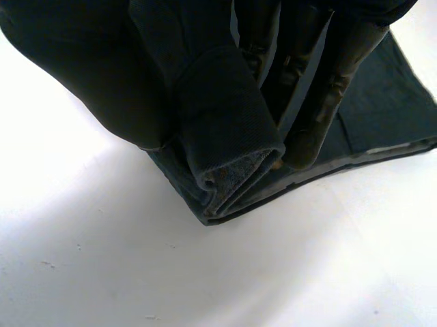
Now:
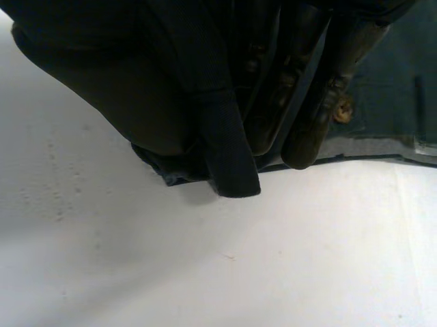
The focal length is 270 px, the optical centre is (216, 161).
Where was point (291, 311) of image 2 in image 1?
out of view
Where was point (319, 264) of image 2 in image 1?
[257, 292]
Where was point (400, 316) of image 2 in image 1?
[376, 312]
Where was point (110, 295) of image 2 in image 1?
out of view
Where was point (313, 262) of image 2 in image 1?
[250, 292]
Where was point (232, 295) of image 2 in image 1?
out of view
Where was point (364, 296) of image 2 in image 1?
[324, 305]
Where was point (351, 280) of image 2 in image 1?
[302, 294]
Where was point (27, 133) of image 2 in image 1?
out of view
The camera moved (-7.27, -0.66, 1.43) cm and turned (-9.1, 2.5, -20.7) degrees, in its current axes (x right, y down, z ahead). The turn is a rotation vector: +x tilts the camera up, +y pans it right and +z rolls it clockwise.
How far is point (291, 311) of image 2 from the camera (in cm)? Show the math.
Match in image 1: out of view, so can't triangulate
Estimated depth: about 15.4 cm
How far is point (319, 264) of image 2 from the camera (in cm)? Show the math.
Match in image 1: (257, 292)
Lens distortion: small
Without the rotation = (257, 292) rotated by (9.1, -2.5, 20.7) degrees = (205, 246)
Shift in x = 205 - 319 = -114 px
Pixels from centre = 205 - 216 = -11 px
Depth = (focal length * move right - pixels from centre * move ahead) / shift = (270 * (-7.27) - (-11) * 1.43) / (-114) = (-1962.9 - (-15.73)) / (-114) = -1947.17 / (-114) = 17.1 cm
